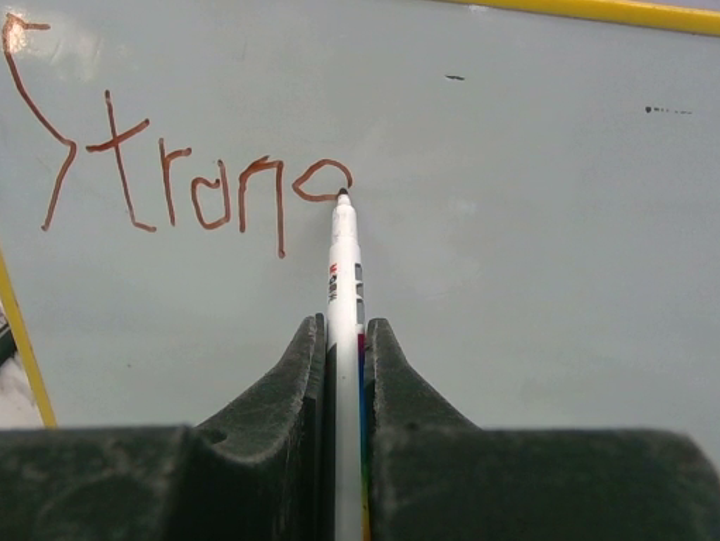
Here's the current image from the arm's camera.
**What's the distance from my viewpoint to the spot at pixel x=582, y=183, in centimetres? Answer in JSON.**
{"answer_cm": 18.8}

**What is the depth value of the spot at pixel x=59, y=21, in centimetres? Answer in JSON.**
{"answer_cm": 17.1}

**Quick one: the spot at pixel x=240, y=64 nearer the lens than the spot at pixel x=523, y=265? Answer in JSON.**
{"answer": true}

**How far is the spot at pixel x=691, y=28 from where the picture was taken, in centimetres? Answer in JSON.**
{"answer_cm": 15.8}

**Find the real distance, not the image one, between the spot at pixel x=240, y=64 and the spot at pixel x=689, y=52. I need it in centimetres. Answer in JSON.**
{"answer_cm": 13.8}

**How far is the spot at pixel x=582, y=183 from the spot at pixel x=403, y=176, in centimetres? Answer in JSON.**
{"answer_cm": 6.2}

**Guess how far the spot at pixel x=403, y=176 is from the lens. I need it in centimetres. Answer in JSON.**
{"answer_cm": 19.2}

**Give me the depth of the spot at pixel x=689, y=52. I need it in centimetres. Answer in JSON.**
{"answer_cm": 16.1}

